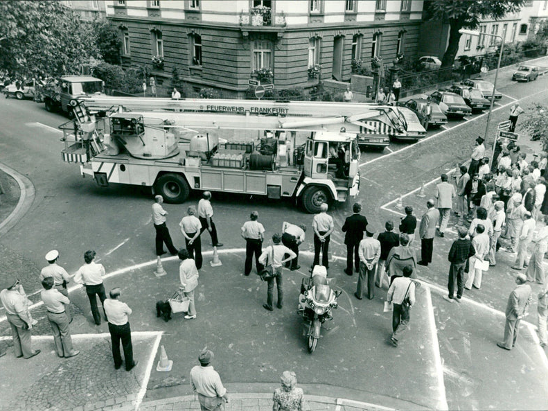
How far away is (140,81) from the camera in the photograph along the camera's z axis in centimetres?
3289

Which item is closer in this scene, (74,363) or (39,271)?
(74,363)

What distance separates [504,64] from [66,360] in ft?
160

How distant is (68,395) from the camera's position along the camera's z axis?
26.7 ft

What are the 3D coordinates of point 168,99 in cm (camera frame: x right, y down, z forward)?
(-355, -358, 1637)

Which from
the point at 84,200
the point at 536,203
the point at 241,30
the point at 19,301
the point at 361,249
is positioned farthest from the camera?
the point at 241,30

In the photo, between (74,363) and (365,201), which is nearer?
(74,363)

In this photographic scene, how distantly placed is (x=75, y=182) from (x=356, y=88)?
831 inches

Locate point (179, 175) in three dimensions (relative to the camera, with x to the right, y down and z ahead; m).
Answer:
(-3.09, -0.99, 15.77)

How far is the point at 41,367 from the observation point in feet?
28.7

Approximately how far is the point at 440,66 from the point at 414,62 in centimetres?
229

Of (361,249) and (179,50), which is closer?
(361,249)

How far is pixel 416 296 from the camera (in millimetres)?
11273

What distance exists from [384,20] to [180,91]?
53.4ft

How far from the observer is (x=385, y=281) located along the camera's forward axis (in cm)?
1158

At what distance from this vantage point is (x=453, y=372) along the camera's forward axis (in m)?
8.83

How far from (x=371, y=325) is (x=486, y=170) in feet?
26.3

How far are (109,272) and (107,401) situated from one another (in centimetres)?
445

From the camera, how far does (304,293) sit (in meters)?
9.44

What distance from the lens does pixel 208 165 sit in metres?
15.7

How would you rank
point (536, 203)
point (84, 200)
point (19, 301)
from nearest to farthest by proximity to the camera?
point (19, 301), point (536, 203), point (84, 200)

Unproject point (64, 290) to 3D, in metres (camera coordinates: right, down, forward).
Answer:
(-4.07, 1.66, 9.43)

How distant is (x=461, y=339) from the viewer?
972cm
